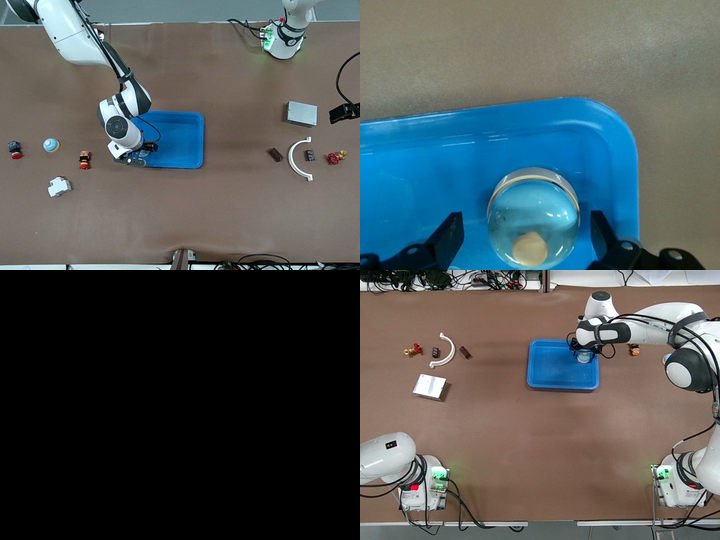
- Relative to the camera, is the blue tray @ (x=613, y=129) farther off than pixel (x=621, y=85)?
- no
- Find the distance between the pale blue dome bell @ (x=533, y=217) and the camera. Use m.
- Roughly 0.123 m.
- Measure the straight-line distance from the blue tray @ (x=613, y=129) to pixel (x=522, y=74). Use m.
- Around 0.067 m, point to point.
- What depth would a depth sensor at the camera report for pixel (x=692, y=130)? Use m.
- It's 0.145 m away.
